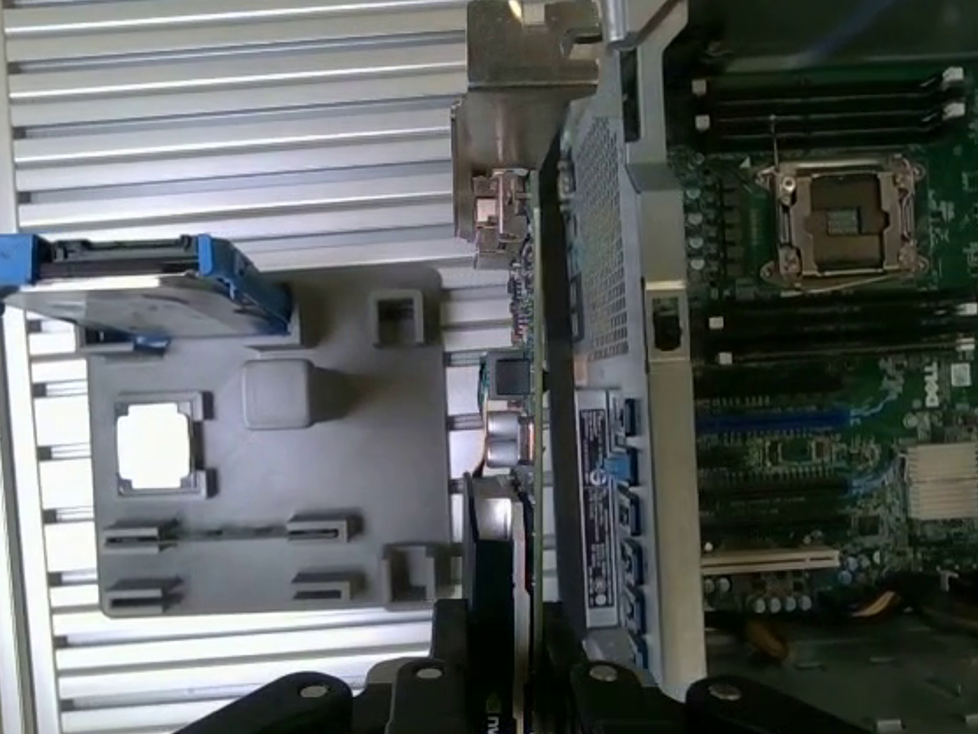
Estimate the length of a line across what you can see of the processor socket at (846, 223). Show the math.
Physical span: about 8.1 cm
Opposite edges: (778, 227), (913, 220)
Apparent span = sqrt((913 - 778)^2 + (227 - 220)^2) = 135 px
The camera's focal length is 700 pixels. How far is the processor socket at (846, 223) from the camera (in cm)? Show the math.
Distance = focal length * physical span / apparent span = 700 * 8.1 / 135 = 42.0 cm
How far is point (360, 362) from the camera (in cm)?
42.2
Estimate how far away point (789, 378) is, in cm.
40.8
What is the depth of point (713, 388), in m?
0.407
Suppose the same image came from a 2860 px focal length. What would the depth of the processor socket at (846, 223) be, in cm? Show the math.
Distance = focal length * physical span / apparent span = 2860 * 8.1 / 135 = 171.6 cm
